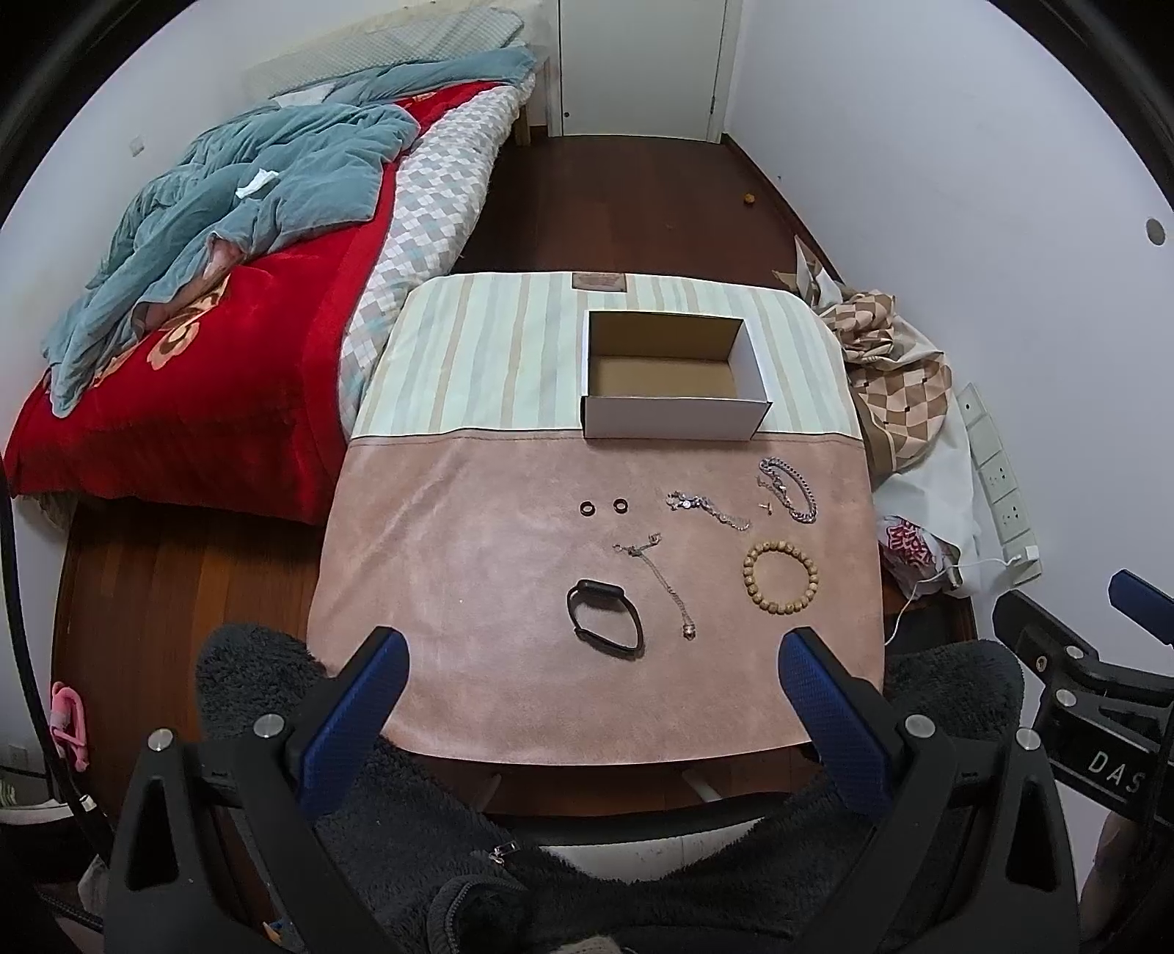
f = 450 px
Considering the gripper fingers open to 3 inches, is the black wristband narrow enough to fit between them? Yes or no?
Yes
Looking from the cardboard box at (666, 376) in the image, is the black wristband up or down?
Down
